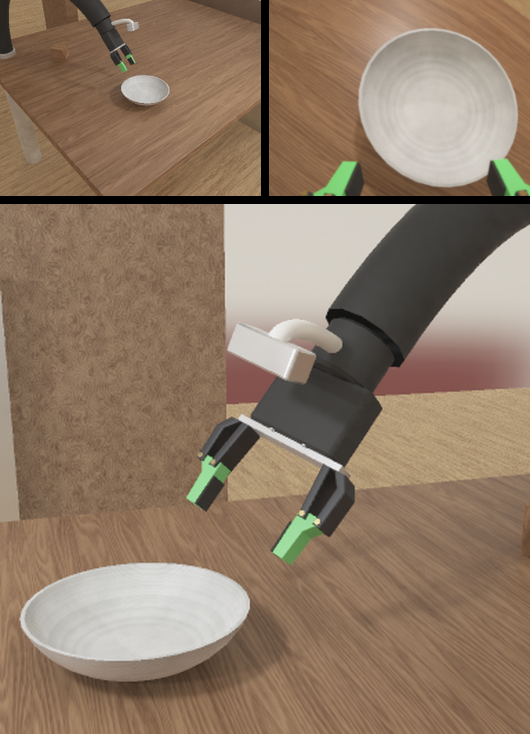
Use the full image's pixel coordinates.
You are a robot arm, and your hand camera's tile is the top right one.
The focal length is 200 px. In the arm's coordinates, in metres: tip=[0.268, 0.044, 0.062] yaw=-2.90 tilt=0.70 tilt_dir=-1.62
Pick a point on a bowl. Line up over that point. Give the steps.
Bowl: pixel (437, 107)
Spot straight below the gripper: (411, 173)
Error right in the image ≈ 0.036 m
Error up in the image ≈ 0.074 m
Image right, in the arm's axes = (cos(yaw), sin(yaw)) = (cos(-2.90), sin(-2.90)) = (-0.971, -0.239)
Image up, in the arm's axes = (-sin(yaw), cos(yaw)) = (0.239, -0.971)
Move = error right · image right + error up · image up = 0.036 · (-0.971, -0.239) + 0.074 · (0.239, -0.971) = (-0.017, -0.080) m
New position = tip + move = (0.268, 0.044) + (-0.017, -0.080) = (0.251, -0.036) m
Length of the move = √((-0.017)² + (-0.080)²) = 0.082 m
Lined up before the move (within 0.02 m)? 0.082 ≥ 0.02, so no
